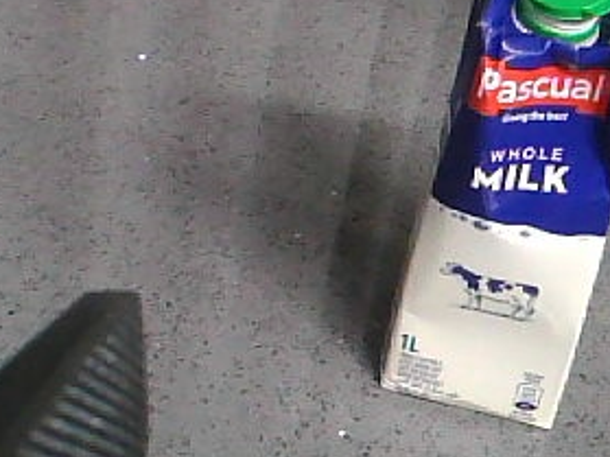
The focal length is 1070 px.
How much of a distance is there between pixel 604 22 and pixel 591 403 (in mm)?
191

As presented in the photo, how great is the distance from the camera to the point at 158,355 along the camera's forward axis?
0.48 m

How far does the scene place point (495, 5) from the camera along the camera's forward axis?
0.36 metres

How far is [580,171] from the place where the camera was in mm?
380

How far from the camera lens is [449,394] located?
0.46 meters

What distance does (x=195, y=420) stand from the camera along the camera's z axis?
0.45 m

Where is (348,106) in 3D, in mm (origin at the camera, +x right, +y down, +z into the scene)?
(25, -71, 631)

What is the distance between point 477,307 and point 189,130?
23.4cm

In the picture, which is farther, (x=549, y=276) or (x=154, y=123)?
(x=154, y=123)

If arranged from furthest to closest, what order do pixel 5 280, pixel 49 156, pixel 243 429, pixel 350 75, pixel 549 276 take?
pixel 350 75 > pixel 49 156 > pixel 5 280 > pixel 243 429 > pixel 549 276

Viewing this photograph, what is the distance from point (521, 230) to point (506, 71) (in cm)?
6.5

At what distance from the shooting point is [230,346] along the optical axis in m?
0.48

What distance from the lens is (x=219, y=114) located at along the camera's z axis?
61.2 cm

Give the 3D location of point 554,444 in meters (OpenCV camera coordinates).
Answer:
(0.104, 0.090, 0.456)

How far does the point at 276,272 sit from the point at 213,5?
0.25 meters

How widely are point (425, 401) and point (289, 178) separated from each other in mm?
158

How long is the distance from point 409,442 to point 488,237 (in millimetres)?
101

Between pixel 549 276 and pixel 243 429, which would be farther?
pixel 243 429

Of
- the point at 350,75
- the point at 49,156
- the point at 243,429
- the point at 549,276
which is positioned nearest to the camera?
the point at 549,276

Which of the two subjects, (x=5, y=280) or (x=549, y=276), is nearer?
(x=549, y=276)

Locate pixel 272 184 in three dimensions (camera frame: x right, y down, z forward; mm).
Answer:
(-17, -23, 570)

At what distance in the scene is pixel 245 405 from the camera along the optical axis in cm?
45.9

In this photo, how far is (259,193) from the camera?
1.846 feet
